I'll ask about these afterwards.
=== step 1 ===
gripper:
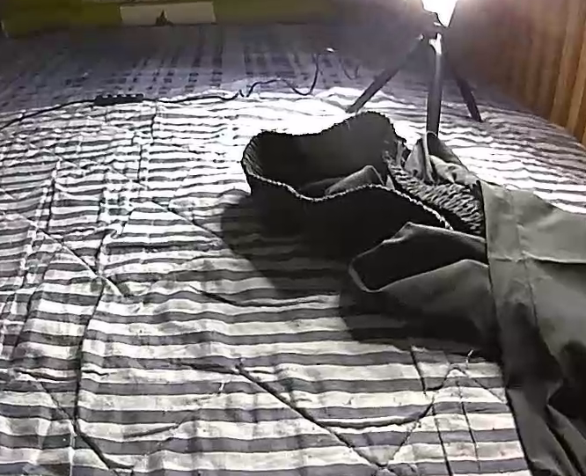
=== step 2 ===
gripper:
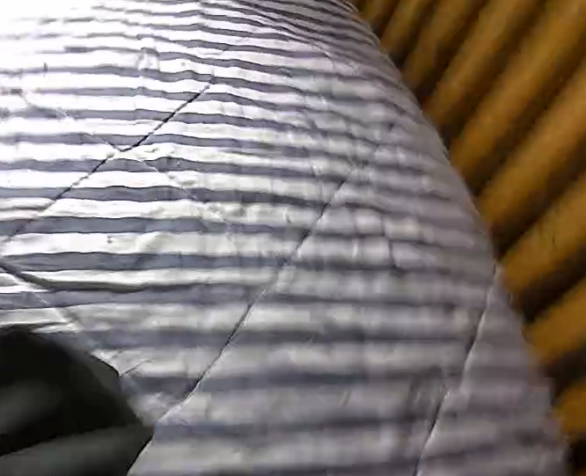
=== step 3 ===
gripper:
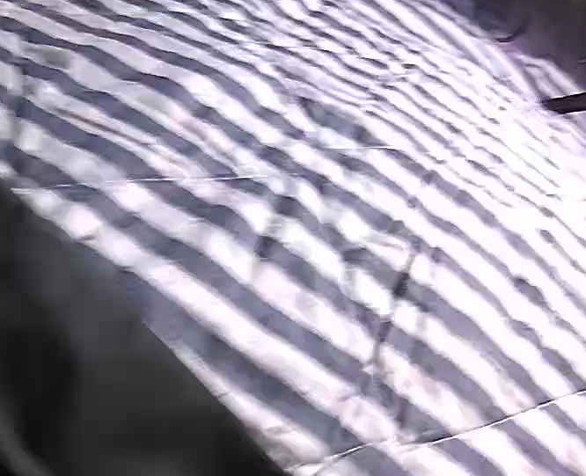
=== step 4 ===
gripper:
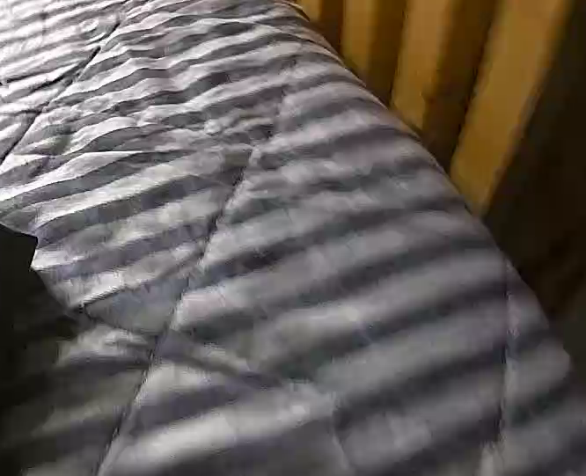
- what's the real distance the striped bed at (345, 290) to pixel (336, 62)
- 14.5 centimeters
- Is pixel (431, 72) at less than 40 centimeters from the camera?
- yes
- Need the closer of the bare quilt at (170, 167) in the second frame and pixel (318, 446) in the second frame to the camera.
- That's pixel (318, 446) in the second frame.
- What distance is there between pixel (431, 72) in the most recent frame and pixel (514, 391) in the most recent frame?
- Close to 15.8 centimeters.
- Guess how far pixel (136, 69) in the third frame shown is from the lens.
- About 20.4 centimeters from the camera.
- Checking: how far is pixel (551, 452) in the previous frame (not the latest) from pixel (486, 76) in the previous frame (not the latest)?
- Best guess: 26.2 centimeters.
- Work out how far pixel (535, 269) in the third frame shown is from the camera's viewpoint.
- Pixel (535, 269) in the third frame shown sits about 21.7 centimeters away.
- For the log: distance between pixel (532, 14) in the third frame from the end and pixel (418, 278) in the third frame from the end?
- Somewhere around 22.1 centimeters.
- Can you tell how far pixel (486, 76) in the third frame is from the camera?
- Estimated at 34.4 centimeters.
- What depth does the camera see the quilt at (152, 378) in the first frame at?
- It's roughly 30.9 centimeters from the lens.
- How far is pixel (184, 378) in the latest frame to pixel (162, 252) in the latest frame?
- Best guess: 5.2 centimeters.
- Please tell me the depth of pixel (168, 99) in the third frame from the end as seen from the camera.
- 32.0 centimeters.
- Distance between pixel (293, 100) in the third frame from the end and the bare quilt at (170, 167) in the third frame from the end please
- About 12.1 centimeters apart.
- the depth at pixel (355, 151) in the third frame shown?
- Looks like 21.5 centimeters.
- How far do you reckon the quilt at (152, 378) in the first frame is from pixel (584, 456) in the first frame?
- 27.3 centimeters or so.
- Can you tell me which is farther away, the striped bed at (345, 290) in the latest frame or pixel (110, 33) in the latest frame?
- Pixel (110, 33) in the latest frame is more distant.
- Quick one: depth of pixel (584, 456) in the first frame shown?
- I'd estimate 27.7 centimeters.
